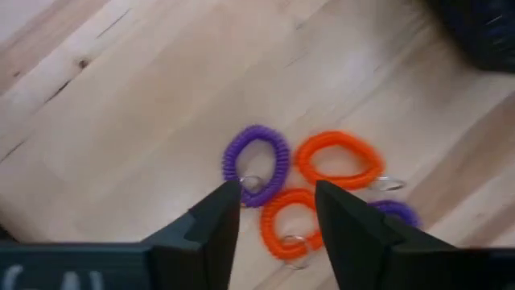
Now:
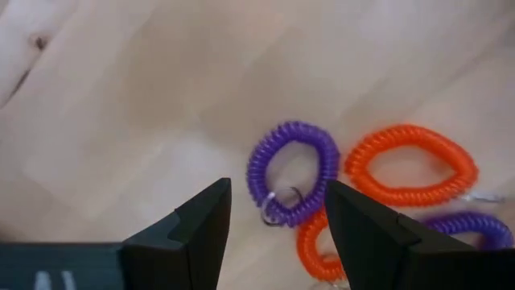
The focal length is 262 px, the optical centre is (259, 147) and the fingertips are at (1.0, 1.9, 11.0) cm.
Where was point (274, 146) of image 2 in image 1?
[243, 143]
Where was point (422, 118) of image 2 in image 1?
[346, 127]
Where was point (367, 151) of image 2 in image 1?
[309, 149]
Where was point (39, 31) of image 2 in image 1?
[85, 55]
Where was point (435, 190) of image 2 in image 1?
[358, 178]
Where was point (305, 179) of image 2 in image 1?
[265, 169]
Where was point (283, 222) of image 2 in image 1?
[248, 204]
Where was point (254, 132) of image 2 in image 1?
[228, 132]
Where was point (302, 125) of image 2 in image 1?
[263, 128]
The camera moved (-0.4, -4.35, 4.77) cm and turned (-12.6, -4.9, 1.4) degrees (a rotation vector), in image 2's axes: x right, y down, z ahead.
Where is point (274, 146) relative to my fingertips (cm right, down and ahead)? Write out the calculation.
Same point in image 1: (243, 143)
Lens distortion: small
Without the rotation = (243, 143) rotated by (12.6, 4.9, -1.4) degrees = (265, 84)
Shift in y = 84 − 146 = -62 px
Pixels from centre = 84 − 147 = -63 px
Depth = (focal length × move down − pixels from centre × move ahead) ÷ shift = (262 × (-4.35) − (-63) × 4.77) ÷ (-62) = (-1139.7 − (-300.51)) ÷ (-62) = -839.19 ÷ (-62) = 13.5 cm
Right of the camera = (x − centre x) × depth ÷ focal length = (274 − 259) × 13.5 ÷ 262 = 0.8 cm
Down from the camera = (y − centre y) × depth ÷ focal length = (146 − 147) × 13.5 ÷ 262 = -0.1 cm
Offset = (right, down, depth) − fingertips = (0.8, -0.1, 13.5) − (1.0, 1.9, 11.0) = (-0.2, -2.0, 2.5) cm
Would closing now pinch that exact spot? no
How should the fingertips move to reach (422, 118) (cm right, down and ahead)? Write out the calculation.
Same point in image 1: (346, 127)
Lens distortion: small
Without the rotation = (346, 127) rotated by (12.6, 4.9, -1.4) degrees = (375, 63)
Shift in y = 63 − 118 = -55 px
Pixels from centre = 63 − 147 = -84 px
Depth = (focal length × move down − pixels from centre × move ahead) ÷ shift = (262 × (-4.35) − (-84) × 4.77) ÷ (-55) = (-1139.7 − (-400.68)) ÷ (-55) = -739.02 ÷ (-55) = 13.4 cm
Right of the camera ≈ 8.5 cm
Down from the camera ≈ -1.5 cm
Offset = (right, down, depth) − fingertips = (8.5, -1.5, 13.4) − (1.0, 1.9, 11.0) = (7.5, -3.4, 2.4) cm
Would closing now pinch that exact spot? no
